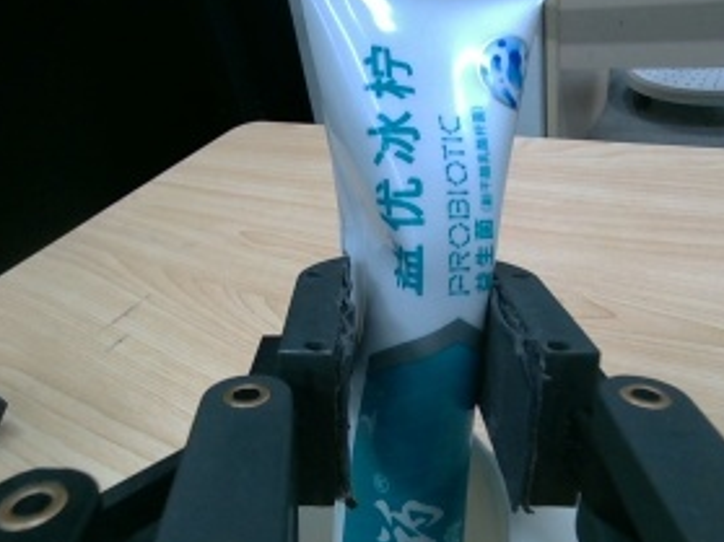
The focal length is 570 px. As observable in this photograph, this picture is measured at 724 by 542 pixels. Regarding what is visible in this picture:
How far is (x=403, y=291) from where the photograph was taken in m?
0.09

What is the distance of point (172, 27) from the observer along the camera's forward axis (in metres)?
1.48

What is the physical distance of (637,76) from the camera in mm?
1737

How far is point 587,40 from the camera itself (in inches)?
49.77

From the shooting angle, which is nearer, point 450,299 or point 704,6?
point 450,299

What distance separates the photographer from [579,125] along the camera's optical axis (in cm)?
162.3

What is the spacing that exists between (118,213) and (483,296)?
455 millimetres

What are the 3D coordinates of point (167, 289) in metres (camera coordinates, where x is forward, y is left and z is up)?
(0.366, 0.126, -0.012)

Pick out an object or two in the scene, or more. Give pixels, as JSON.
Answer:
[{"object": "white cup", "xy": [491, 509]}]

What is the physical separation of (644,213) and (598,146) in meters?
0.10

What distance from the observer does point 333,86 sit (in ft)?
0.27

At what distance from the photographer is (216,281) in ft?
1.19

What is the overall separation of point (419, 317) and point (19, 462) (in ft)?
0.87

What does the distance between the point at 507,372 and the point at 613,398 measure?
0.02m

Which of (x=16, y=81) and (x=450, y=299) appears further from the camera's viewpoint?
(x=16, y=81)

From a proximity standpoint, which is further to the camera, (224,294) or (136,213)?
(136,213)

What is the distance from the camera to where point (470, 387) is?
91 millimetres

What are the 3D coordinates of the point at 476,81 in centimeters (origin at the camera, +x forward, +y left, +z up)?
(8.0, -1.6, 2.7)
